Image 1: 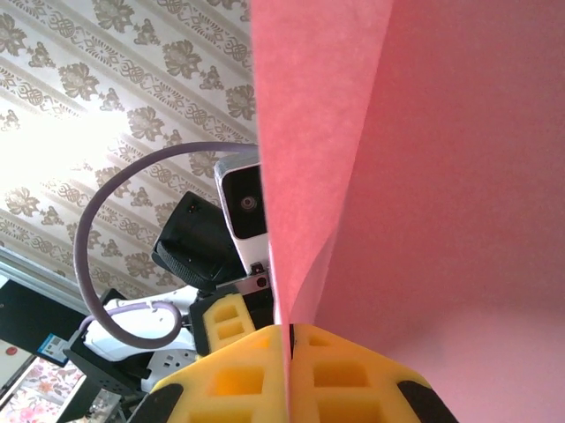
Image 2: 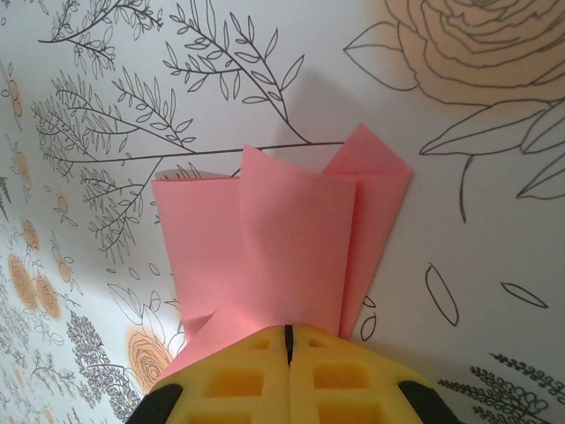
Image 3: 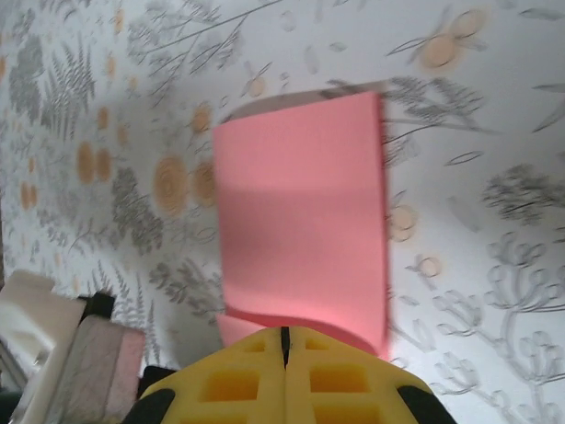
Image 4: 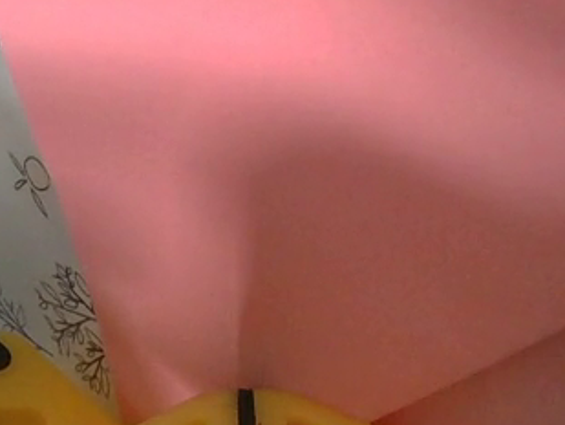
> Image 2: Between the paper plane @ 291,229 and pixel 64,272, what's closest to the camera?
The paper plane @ 291,229.
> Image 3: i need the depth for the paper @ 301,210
Approx. 6.5 inches.
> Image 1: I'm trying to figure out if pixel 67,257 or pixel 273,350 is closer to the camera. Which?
Pixel 273,350.
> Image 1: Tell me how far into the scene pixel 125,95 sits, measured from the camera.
Approx. 25.2 inches.
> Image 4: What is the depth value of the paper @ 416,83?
Approx. 2.5 inches.
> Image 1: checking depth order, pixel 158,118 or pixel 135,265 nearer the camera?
Pixel 158,118.
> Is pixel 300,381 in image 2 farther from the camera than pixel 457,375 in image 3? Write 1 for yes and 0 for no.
0
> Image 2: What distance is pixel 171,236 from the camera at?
Approx. 4.5 inches.
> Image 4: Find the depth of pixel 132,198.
Approx. 3.7 inches.
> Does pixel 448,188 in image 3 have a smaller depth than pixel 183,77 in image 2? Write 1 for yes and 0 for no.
0
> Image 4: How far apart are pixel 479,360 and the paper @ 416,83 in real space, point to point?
Approx. 1.1 inches.
